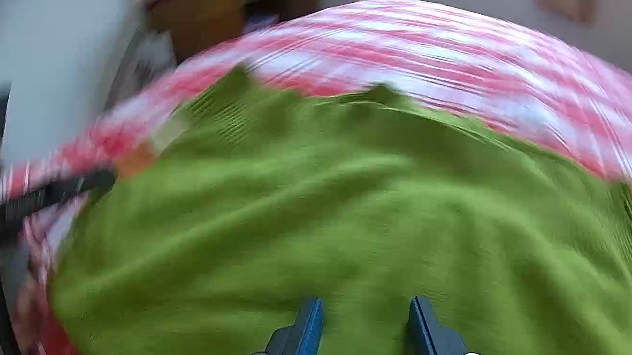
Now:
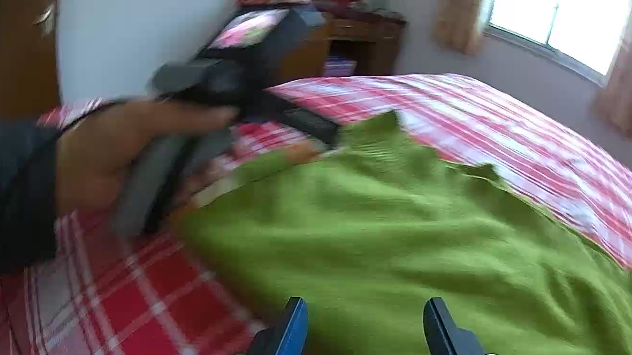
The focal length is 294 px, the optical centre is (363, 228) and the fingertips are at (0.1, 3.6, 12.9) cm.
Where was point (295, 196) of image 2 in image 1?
[119, 222]
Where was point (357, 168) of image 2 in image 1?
[195, 154]
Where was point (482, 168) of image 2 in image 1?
[372, 90]
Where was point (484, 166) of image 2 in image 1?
[375, 87]
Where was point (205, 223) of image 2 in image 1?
[53, 293]
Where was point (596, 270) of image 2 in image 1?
[560, 197]
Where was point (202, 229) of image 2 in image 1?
[53, 297]
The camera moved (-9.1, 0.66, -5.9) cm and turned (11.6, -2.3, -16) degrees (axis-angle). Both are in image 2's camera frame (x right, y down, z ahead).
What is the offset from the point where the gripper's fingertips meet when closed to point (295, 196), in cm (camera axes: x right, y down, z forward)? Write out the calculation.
In image 1: (119, 222)
Lens distortion: too large to triangulate
Depth by eye ≈ 19.5 cm
Right of the camera = (x − centre x) × depth / focal length = (295 − 363) × 19.5 / 294 = -4.5 cm
Down from the camera = (y − centre y) × depth / focal length = (196 − 228) × 19.5 / 294 = -2.1 cm
From the fingertips = (right, down, depth) − fingertips = (-4.5, -2.1, 19.5) − (0.1, 3.6, 12.9) = (-4.6, -5.7, 6.6) cm
Would closing now pinch that exact spot? no
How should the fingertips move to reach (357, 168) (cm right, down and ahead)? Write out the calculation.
In image 1: (195, 154)
Lens distortion: too large to triangulate
Depth by eye ≈ 24.8 cm
Right of the camera = (x − centre x) × depth / focal length = (357 − 363) × 24.8 / 294 = -0.5 cm
Down from the camera = (y − centre y) × depth / focal length = (168 − 228) × 24.8 / 294 = -5.1 cm
From the fingertips = (right, down, depth) − fingertips = (-0.5, -5.1, 24.8) − (0.1, 3.6, 12.9) = (-0.6, -8.7, 11.9) cm
Would closing now pinch that exact spot? no
